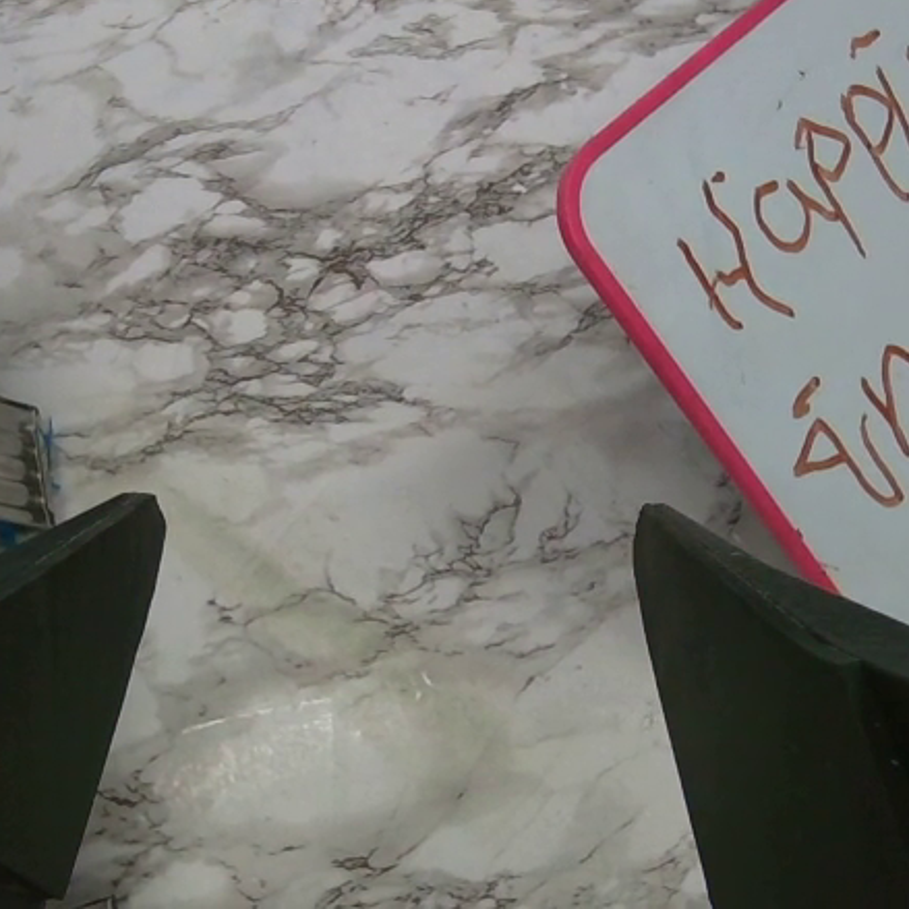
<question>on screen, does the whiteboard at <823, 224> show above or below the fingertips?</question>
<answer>In the picture, the whiteboard at <823, 224> is above the fingertips.</answer>
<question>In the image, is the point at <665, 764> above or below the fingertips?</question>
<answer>In the image, the point at <665, 764> is below the fingertips.</answer>
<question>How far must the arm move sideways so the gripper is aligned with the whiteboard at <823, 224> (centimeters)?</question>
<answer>Just about 14.4cm right.</answer>
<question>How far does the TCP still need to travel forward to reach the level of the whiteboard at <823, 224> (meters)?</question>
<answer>About 0.148m along the axis.</answer>
